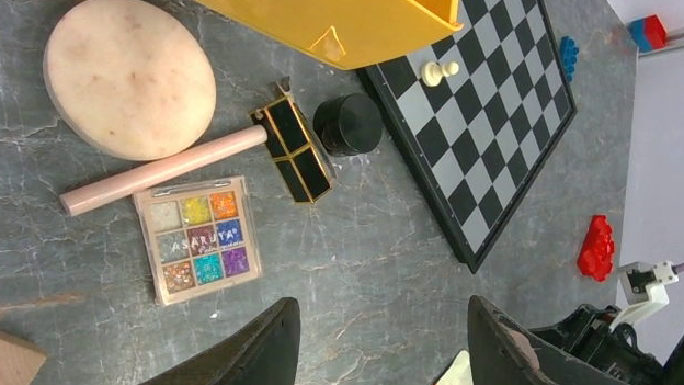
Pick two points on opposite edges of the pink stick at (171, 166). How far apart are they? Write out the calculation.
Real span ≈ 12.8 cm
Opposite edges: (64, 206), (265, 133)
Span in pixels = √((265 − 64)² + (206 − 133)²) = 214 px
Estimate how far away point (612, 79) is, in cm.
78.6
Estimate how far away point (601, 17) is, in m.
0.74
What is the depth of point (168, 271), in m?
0.29
